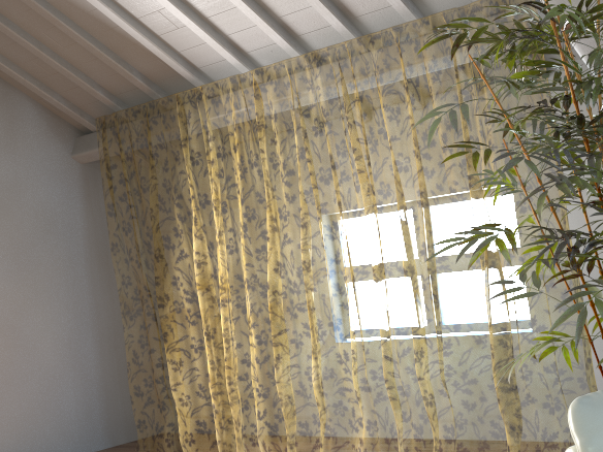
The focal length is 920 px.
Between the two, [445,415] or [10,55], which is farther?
[445,415]

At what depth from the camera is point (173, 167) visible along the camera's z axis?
56.0ft

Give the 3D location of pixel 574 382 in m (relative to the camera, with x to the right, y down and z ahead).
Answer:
(3.47, 1.99, 12.05)

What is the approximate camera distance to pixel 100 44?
20.4ft

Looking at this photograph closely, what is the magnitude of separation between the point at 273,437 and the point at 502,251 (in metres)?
11.9

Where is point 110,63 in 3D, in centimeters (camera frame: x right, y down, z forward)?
(-134, -114, 633)

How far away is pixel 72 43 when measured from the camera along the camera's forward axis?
630 centimetres

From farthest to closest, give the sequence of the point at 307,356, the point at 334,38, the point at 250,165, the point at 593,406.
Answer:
the point at 250,165
the point at 307,356
the point at 334,38
the point at 593,406

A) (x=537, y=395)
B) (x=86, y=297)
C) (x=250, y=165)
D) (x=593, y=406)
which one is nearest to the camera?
(x=593, y=406)

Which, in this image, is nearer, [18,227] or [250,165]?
[18,227]

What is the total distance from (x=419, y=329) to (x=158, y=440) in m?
5.56

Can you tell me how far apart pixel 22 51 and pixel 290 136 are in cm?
903

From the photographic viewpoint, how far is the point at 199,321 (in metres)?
16.3

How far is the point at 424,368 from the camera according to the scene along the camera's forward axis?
17736mm

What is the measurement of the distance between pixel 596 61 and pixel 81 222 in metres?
4.76

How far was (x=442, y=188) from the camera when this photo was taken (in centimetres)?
1341

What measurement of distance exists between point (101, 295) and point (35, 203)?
3.14 feet

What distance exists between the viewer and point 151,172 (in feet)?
70.8

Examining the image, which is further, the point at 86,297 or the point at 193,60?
the point at 86,297

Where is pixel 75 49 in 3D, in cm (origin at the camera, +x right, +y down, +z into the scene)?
(-159, -125, 635)

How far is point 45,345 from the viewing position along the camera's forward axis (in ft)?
22.7

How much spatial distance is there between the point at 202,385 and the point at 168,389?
1054 millimetres

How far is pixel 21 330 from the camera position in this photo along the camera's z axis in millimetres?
6740
